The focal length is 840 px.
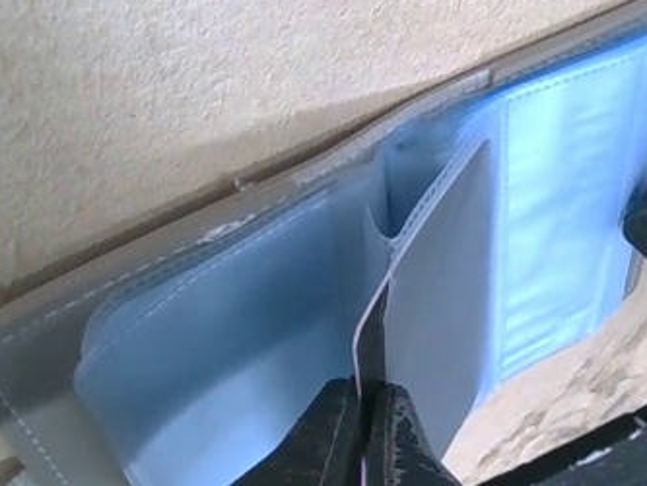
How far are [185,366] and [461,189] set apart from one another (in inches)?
2.34

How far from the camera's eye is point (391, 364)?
0.486 feet

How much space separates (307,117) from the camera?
141 millimetres

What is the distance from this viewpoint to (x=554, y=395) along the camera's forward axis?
267 mm

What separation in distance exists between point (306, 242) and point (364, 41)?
0.037 meters

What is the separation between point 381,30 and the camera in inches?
5.41

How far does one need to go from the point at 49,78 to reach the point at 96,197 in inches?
0.84

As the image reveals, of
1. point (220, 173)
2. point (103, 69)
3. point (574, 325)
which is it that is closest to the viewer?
point (103, 69)

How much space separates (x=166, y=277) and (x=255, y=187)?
0.021 meters

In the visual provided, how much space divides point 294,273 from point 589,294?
0.317 ft

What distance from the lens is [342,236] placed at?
15.4 centimetres

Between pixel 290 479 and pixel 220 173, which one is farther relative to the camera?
pixel 220 173

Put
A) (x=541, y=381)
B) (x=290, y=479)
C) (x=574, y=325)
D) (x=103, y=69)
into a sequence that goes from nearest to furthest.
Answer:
(x=290, y=479) → (x=103, y=69) → (x=574, y=325) → (x=541, y=381)

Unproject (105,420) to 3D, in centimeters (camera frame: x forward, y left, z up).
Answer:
(15.1, 3.8, -3.1)

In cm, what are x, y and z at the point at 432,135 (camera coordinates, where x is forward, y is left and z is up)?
(15.2, -2.0, 2.0)

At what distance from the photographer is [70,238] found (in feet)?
0.434

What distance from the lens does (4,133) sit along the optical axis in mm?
116

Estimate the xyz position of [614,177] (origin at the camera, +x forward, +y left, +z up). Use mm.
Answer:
(188, -68, 15)

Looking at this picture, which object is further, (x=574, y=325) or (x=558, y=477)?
(x=558, y=477)

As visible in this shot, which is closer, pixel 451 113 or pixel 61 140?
pixel 61 140

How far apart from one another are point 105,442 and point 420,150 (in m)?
0.078

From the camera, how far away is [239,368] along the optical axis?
0.161 metres

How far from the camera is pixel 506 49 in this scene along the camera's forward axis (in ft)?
0.508
